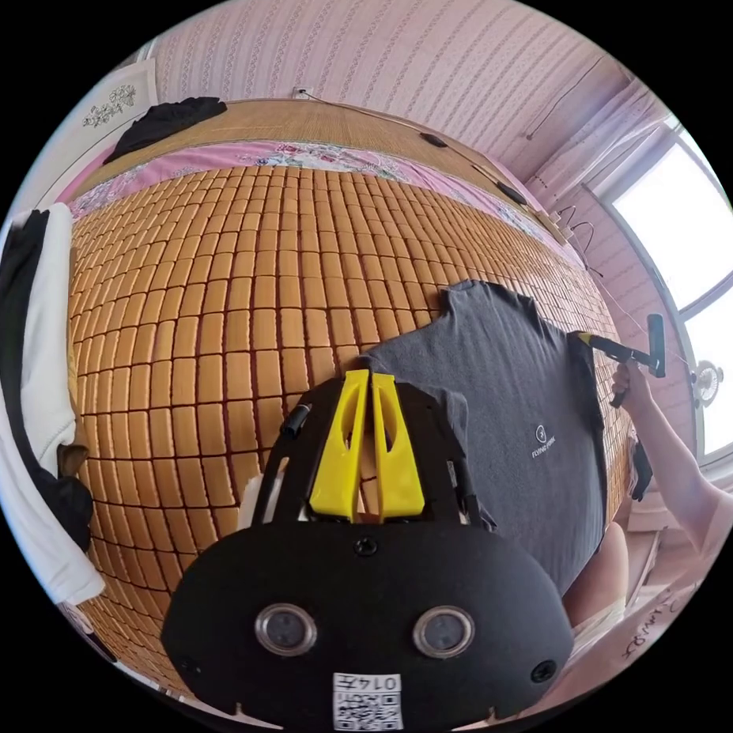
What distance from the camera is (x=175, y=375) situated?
0.140 meters

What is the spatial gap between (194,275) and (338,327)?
0.158 metres

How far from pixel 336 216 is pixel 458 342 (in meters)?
0.228

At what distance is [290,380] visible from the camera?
6.78 inches

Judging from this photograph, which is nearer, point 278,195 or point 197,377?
point 197,377

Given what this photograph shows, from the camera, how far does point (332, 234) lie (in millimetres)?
243

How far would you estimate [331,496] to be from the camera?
0.062 m

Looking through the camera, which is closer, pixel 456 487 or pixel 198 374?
pixel 456 487

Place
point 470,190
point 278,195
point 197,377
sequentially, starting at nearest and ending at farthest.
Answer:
point 197,377 → point 278,195 → point 470,190

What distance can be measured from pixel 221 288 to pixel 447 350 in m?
0.235

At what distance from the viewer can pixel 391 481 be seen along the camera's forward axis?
0.217ft

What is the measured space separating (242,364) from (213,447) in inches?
2.69

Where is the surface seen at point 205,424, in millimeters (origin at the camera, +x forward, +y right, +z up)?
(139, -121, -42)

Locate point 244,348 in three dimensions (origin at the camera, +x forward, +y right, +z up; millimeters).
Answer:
(166, -100, 15)

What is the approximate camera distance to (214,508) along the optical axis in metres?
0.120

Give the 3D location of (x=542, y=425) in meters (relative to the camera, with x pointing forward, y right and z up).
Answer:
(0.240, 0.241, -0.081)

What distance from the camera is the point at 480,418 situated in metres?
0.213

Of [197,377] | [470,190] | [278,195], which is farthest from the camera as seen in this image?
[470,190]

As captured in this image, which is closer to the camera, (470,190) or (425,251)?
(425,251)

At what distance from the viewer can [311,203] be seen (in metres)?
0.258

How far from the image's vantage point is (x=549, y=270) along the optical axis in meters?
0.454

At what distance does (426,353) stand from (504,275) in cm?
26.6

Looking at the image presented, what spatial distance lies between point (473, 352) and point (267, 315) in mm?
220
